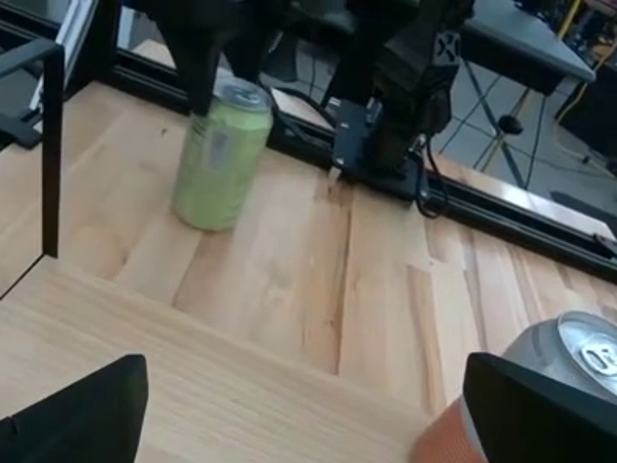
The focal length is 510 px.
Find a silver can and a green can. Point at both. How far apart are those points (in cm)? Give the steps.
Silver can: pixel (572, 346), depth: about 22.1 cm
Green can: pixel (228, 132), depth: about 40.6 cm
Difference across the image: about 22.2 cm
Depth difference = 40.6 - 22.1 = 18.5 cm
Straight-line distance = sqrt(difference across the image^2 + depth difference^2) = sqrt(22.2^2 + 18.5^2) = 28.9 cm
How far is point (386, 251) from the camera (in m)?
0.54
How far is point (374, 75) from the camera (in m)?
0.56
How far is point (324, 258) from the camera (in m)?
0.50
